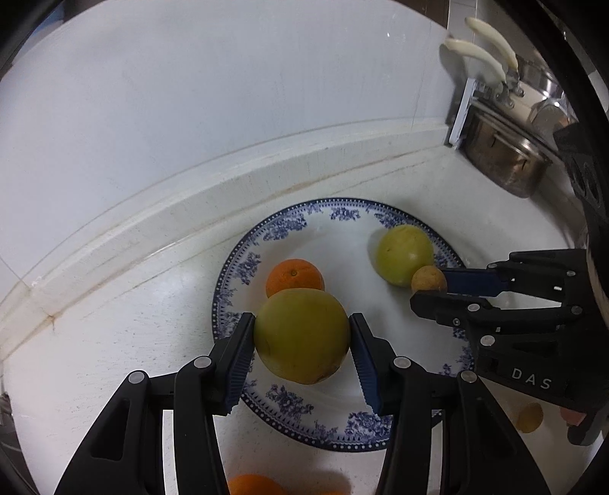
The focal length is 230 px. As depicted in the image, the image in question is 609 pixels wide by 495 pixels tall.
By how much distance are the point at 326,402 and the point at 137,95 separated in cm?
25.1

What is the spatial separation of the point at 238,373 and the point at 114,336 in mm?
159

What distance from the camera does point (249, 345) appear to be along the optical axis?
9.7 centimetres

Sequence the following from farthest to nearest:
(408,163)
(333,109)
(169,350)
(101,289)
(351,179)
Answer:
(408,163)
(351,179)
(333,109)
(101,289)
(169,350)

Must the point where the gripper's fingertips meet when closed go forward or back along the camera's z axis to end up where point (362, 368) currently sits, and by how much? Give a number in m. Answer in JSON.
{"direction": "back", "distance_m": 0.045}

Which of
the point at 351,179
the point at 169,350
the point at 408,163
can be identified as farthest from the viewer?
the point at 408,163

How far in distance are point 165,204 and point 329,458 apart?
23.7 cm

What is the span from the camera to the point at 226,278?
0.173m

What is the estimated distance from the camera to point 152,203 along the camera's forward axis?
17.8cm

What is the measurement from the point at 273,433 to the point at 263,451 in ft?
0.049

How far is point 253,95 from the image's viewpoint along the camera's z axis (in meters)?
0.165

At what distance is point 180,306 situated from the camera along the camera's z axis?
171mm

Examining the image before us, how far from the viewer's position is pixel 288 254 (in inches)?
7.70

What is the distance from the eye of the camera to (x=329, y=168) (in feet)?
0.863

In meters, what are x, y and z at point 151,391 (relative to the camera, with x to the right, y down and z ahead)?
(-0.053, 0.047, 0.060)

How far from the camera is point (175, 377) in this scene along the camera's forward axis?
0.064 meters

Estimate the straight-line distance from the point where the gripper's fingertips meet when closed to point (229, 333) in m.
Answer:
0.054

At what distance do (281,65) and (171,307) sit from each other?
23.0 cm

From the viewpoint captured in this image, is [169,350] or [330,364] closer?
[330,364]

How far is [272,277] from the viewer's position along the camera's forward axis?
0.152 meters

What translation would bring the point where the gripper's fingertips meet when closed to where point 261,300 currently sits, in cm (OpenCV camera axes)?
(-2.9, -0.4, 3.8)

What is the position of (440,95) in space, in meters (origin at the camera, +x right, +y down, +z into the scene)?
(0.248, -0.290, 0.284)

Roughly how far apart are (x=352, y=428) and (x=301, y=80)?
28.0cm

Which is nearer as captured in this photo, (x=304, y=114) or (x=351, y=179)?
(x=304, y=114)

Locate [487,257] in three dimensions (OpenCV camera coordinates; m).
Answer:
(0.212, -0.001, 0.204)

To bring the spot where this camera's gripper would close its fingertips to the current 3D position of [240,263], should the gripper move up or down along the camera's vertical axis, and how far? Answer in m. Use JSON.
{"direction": "up", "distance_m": 0.030}

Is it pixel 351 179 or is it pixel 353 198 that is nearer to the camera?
pixel 353 198
